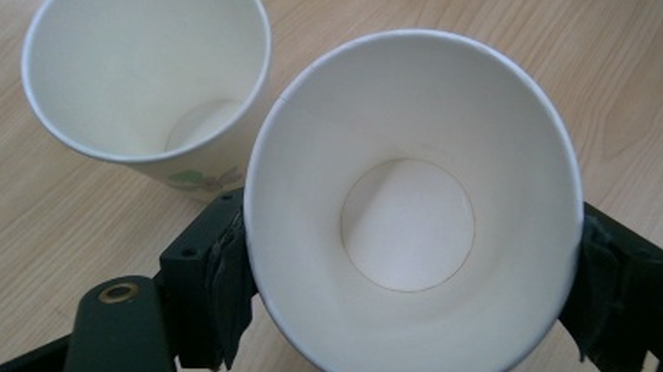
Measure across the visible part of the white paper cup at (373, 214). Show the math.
Physical span ≈ 7.1 cm
Endpoints: (246, 214), (581, 214)
Span in pixels = 581 − 246 = 335 px
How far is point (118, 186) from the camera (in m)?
0.182
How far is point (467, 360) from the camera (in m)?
0.079
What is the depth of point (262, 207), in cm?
8.8
